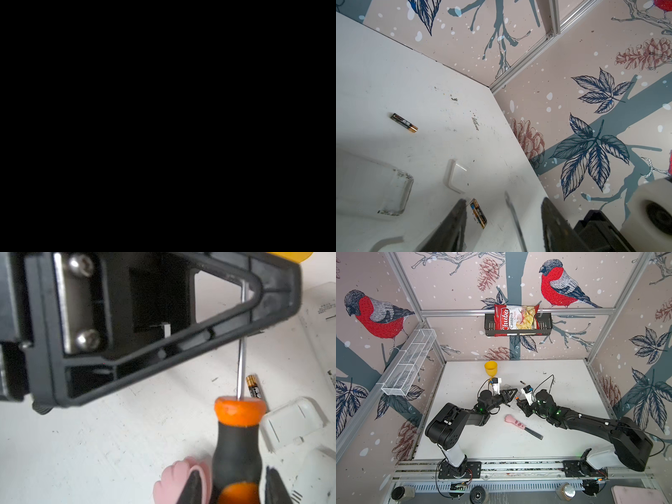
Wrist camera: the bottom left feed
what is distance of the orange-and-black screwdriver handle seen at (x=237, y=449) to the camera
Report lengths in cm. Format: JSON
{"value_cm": 8.4}

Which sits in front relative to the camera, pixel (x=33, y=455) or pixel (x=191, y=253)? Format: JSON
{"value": "pixel (x=191, y=253)"}

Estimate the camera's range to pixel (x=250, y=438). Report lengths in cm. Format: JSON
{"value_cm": 8.4}

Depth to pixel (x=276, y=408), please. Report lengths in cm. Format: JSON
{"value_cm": 22.4}

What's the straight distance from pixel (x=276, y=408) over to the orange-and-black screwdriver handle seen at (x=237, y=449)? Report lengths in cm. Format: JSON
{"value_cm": 16.3}

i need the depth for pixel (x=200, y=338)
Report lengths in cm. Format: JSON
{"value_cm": 7.7}

